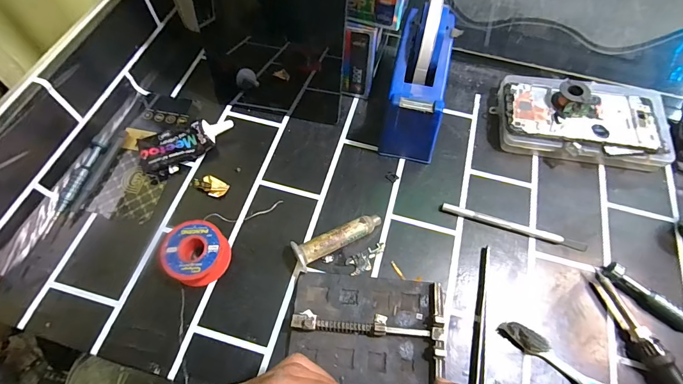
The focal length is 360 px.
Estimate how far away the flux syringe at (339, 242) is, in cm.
33.9
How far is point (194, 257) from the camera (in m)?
0.312
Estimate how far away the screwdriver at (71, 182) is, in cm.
36.2
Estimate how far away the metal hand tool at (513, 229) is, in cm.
35.6
